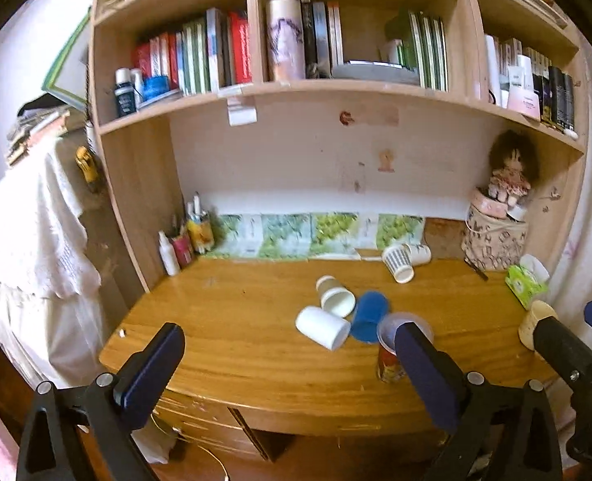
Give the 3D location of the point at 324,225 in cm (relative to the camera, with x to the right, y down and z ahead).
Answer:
(8.7, -4.4, 75.1)

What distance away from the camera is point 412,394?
32.7 centimetres

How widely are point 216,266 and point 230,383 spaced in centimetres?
37.9

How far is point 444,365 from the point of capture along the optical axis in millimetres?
72

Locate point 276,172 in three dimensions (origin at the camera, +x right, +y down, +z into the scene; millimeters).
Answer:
(-55, -191, 692)

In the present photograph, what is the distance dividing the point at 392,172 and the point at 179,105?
55.1 cm

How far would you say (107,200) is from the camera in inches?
19.31

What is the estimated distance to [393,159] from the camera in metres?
0.630

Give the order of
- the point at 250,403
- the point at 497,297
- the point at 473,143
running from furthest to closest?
the point at 473,143, the point at 497,297, the point at 250,403

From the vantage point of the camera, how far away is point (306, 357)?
41.8cm

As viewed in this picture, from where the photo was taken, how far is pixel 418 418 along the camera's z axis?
12.39 inches

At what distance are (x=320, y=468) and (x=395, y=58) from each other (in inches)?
51.25

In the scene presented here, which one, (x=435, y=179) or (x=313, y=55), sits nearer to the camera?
(x=313, y=55)

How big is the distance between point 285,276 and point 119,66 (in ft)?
2.265

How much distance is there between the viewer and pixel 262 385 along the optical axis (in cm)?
36.7

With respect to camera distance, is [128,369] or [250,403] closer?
[128,369]

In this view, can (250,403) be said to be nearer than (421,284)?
Yes

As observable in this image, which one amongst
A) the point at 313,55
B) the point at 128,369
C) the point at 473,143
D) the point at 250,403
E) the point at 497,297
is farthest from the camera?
the point at 473,143

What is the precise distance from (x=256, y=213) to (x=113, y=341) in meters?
0.538

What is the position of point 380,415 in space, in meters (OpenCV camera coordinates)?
(0.134, 0.266, 0.305)

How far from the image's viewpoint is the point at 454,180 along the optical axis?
2.041 ft

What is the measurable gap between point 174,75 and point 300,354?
2.161ft

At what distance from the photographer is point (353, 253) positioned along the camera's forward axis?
28.22 inches
